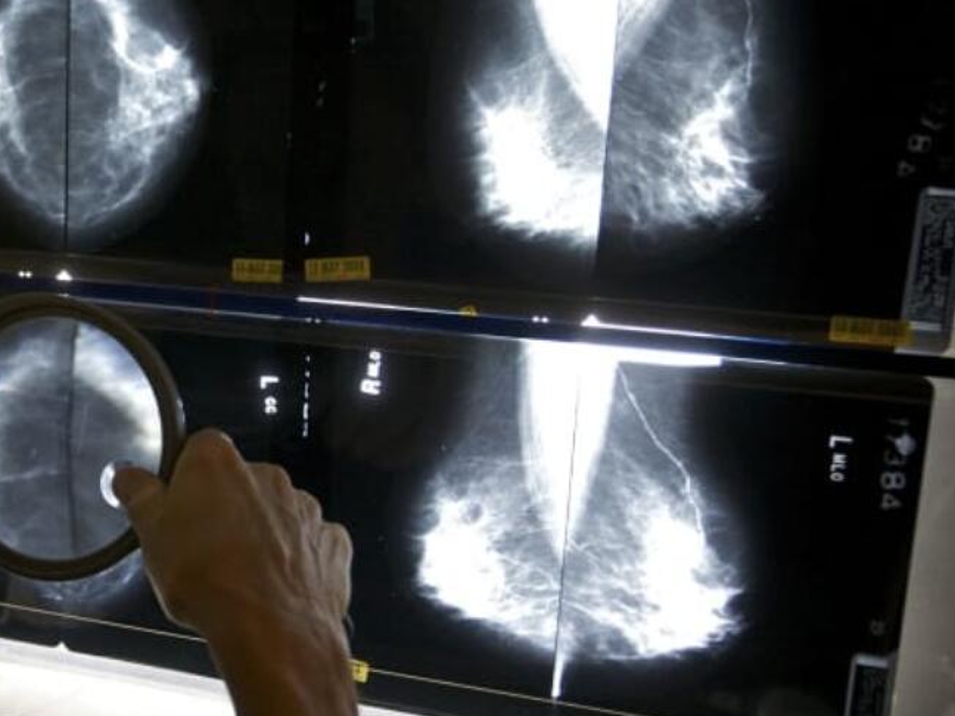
Prompt: what is distance of the magnifying glass to the camera
Response: 1.121 metres

